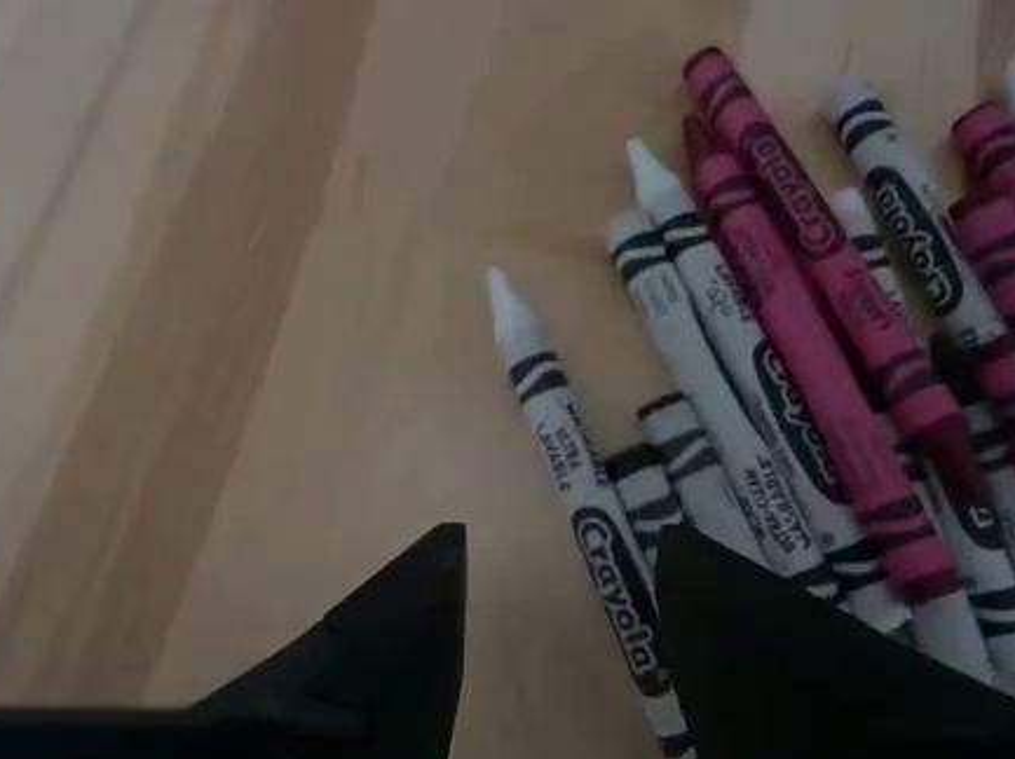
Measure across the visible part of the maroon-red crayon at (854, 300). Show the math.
Real size ≈ 9.2 cm
Opposite edges: (698, 55), (982, 502)
Size in the image = √((982 − 698)² + (502 − 55)²) = 530 px
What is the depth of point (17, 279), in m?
0.133
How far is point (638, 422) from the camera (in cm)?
12.5
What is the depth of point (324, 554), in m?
0.121
